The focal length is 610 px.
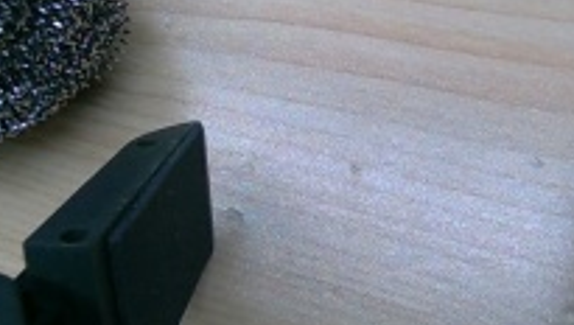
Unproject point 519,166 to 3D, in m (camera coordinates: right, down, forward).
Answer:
(0.045, 0.001, 0.112)

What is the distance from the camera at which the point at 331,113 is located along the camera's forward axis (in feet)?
0.397

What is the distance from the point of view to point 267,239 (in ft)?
0.367

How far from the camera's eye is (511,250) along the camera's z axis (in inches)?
4.17

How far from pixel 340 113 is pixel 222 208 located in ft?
0.096

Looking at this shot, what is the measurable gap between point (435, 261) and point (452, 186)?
0.59 inches

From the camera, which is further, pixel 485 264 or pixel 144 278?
pixel 485 264

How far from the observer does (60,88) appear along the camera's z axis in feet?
0.364

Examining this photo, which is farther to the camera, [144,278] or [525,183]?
[525,183]

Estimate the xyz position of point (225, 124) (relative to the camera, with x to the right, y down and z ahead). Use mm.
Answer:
(-12, -8, 123)

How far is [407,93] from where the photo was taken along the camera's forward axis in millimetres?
121

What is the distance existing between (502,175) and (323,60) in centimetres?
4.3

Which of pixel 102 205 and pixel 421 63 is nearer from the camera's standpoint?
pixel 102 205

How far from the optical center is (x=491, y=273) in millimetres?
105

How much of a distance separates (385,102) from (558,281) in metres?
0.047

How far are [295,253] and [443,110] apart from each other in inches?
1.60

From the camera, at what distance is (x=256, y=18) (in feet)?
0.433

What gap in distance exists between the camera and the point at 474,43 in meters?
0.124

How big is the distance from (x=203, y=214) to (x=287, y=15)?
0.052m

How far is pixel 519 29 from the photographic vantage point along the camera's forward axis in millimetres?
125

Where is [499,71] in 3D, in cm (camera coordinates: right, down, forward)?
(4.4, -1.9, 12.1)
